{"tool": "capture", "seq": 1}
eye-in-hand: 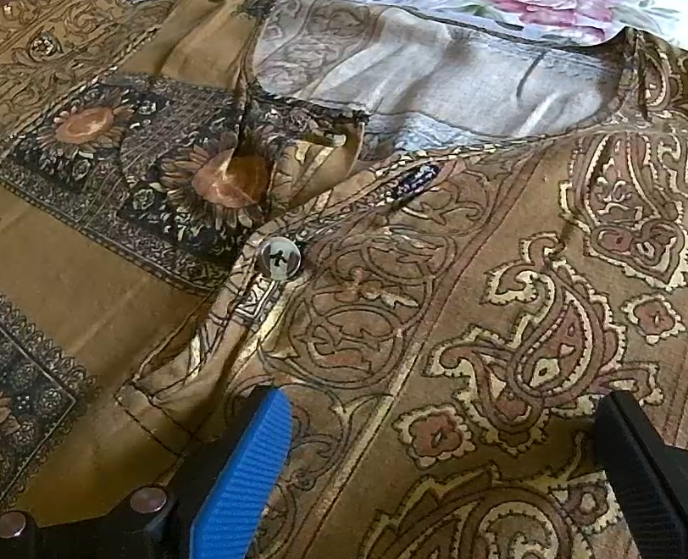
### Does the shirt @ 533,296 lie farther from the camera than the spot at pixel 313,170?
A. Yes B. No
B

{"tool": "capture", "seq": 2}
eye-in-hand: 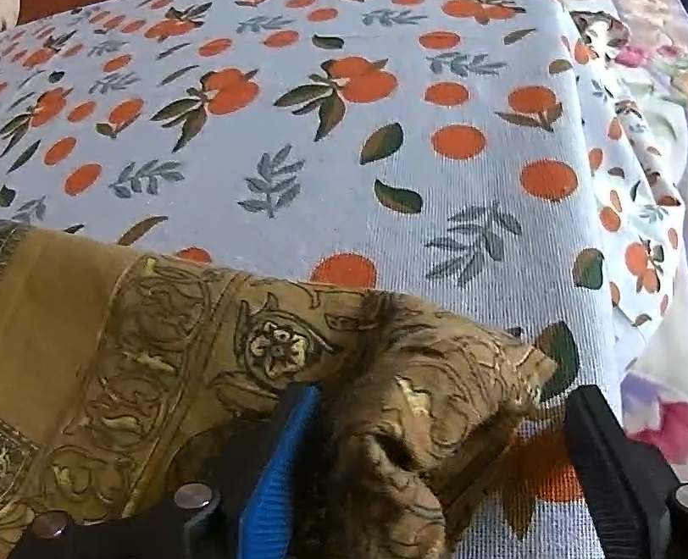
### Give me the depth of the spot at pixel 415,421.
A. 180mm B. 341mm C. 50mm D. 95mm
D

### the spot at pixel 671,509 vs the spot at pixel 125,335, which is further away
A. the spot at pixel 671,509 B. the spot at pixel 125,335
B

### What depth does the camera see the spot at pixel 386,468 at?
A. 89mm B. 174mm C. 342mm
A

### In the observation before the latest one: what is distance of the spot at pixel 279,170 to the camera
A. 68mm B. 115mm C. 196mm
C

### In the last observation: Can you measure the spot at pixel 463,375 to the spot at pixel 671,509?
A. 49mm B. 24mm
A

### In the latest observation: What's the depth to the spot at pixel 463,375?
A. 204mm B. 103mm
B

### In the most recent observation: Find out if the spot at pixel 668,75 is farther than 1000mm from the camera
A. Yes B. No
B

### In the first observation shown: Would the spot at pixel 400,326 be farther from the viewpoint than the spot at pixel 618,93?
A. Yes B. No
B

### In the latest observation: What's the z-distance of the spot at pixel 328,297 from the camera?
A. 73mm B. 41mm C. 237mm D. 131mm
D

